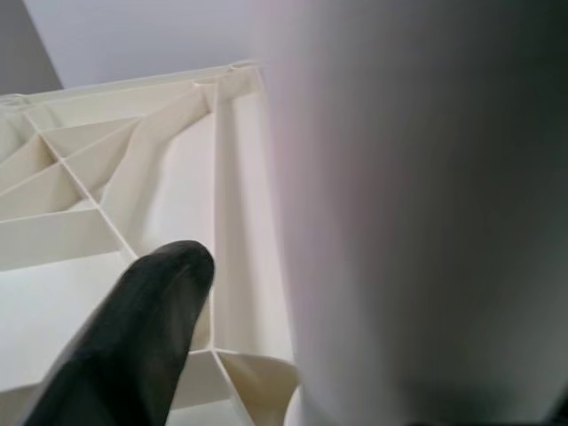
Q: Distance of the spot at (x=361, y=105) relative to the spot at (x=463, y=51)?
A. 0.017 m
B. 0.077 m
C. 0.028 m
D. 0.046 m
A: C. 0.028 m
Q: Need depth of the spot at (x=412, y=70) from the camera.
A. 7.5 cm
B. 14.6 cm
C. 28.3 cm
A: A. 7.5 cm
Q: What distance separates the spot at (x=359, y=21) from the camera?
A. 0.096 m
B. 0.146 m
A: A. 0.096 m
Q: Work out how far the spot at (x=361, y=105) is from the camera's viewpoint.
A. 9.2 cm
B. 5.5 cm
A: A. 9.2 cm
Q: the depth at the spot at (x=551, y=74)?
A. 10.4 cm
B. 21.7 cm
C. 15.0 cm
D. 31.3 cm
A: A. 10.4 cm
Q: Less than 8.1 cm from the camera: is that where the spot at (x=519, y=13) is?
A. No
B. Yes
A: A. No
